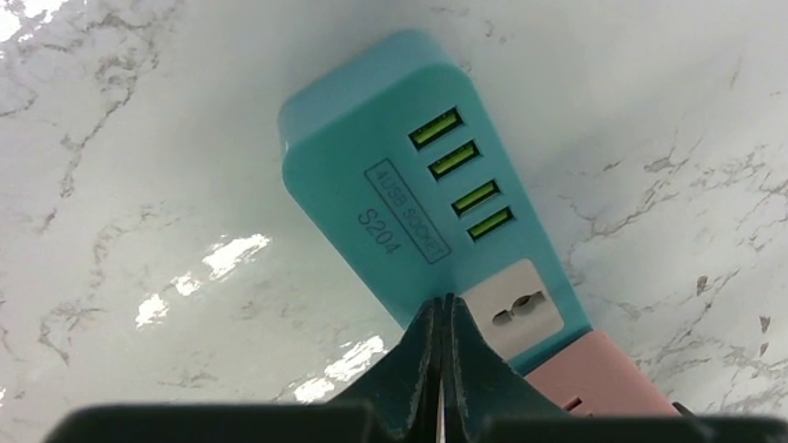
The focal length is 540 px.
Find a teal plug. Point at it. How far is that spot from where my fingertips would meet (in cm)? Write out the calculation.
Where the fingertips would meet: pixel (441, 311), depth ≈ 14.9 cm
Teal plug: pixel (399, 167), depth ≈ 12.5 cm
Ahead = object depth − fingertip depth = 12.5 − 14.9 = -2.4 cm
Right of the fingertips ≈ -1.0 cm
Down from the fingertips ≈ -3.6 cm
Distance = √(ahead² + right² + down²) = √((-2.4)² + (-1.0)² + (-3.6)²) = 4.4 cm
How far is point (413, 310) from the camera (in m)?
0.15
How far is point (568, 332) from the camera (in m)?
0.17
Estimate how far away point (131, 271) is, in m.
0.15
